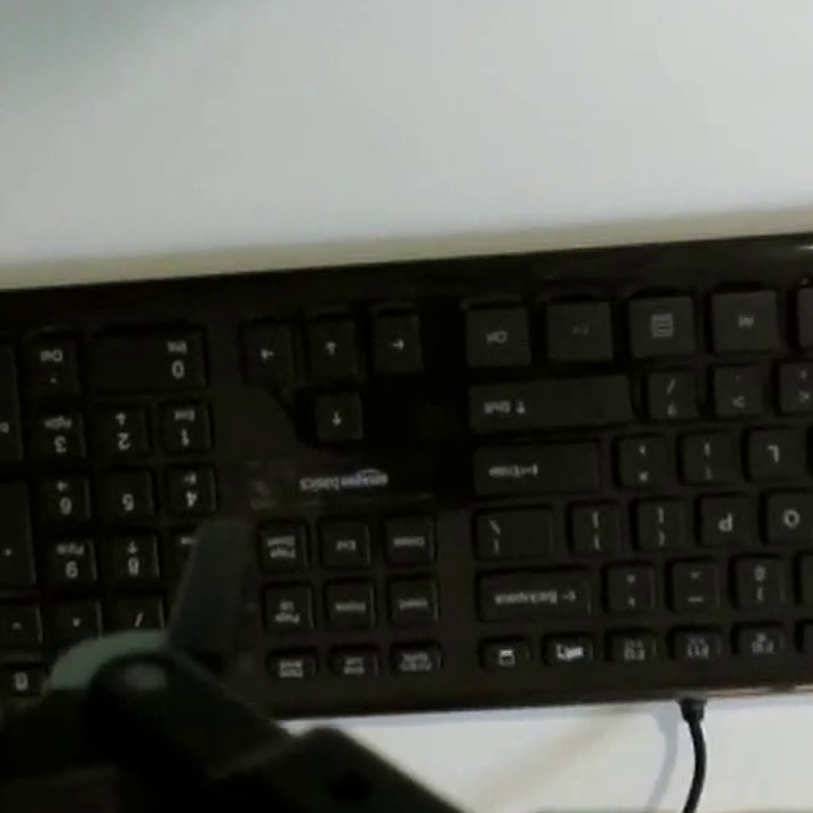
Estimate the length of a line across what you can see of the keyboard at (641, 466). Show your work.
Real size ~ 13.6 cm
Opposite edges: (630, 246), (654, 698)
Apparent size = sqrt((654 - 630)**2 + (698 - 246)**2) = 453 px
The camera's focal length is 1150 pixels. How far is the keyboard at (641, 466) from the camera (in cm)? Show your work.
Distance from the camera = focal length * real size / apparent size = 1150 * 13.6 / 453 = 34.5 cm
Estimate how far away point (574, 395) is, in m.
0.337
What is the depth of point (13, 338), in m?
0.346
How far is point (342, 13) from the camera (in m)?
0.338
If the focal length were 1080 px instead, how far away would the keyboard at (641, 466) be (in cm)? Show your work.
Distance from the camera = focal length * real size / apparent size = 1080 * 13.6 / 453 = 32.4 cm
